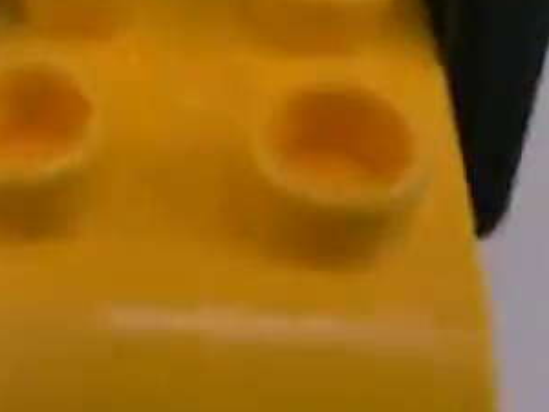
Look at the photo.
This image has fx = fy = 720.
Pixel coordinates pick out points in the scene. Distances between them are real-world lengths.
[request] Report the point-to-point distance between the spot at pixel (32, 286) and the spot at pixel (249, 378).
[reply] 0.4 inches
[request] How far away from the viewer does the spot at pixel (249, 378) sit?
Options: 0.6 inches | 1.3 inches
[reply] 1.3 inches
[request] how far the spot at pixel (226, 94) from the spot at pixel (469, 90)
[reply] 0.7 inches
[request] How far does the spot at pixel (469, 90) lie from the point of view of this shot?
Options: 1.0 inches | 2.0 inches | 7.2 inches | 3.8 inches
[reply] 2.0 inches
[request] Is the spot at pixel (32, 286) in excess of 0.6 inches from the lens?
Options: No | Yes
[reply] Yes
[request] Give me the depth of the spot at pixel (434, 317).
Options: 1.4 inches | 2.7 inches
[reply] 1.4 inches
